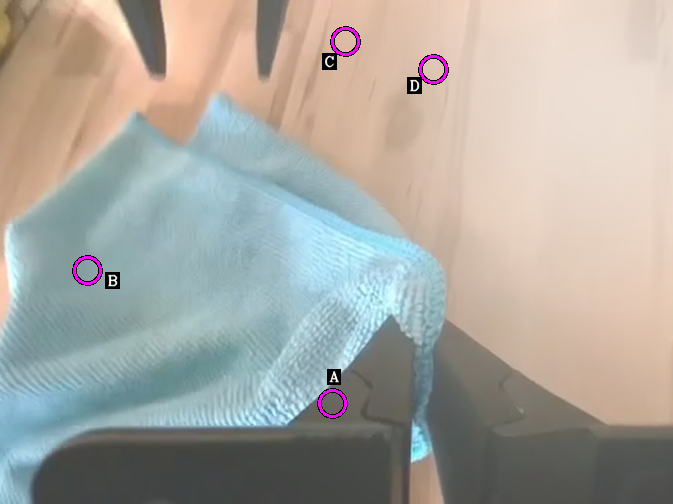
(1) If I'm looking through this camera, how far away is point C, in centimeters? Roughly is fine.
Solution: 25
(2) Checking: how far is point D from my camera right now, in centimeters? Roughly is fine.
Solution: 22
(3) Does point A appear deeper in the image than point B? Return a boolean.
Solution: false
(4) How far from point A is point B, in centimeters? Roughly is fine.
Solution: 19
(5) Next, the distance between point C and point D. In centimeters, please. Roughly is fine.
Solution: 5
